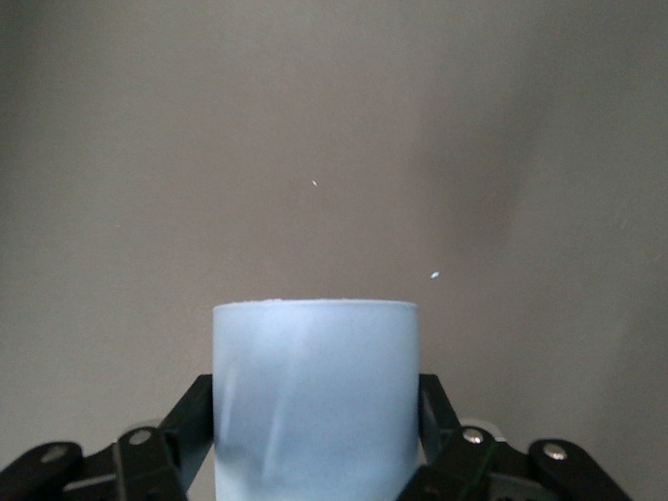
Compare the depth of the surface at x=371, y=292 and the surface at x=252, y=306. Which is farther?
the surface at x=371, y=292
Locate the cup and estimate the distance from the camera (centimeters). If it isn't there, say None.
x=315, y=398, 11 cm
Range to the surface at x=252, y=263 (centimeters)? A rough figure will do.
around 41 cm
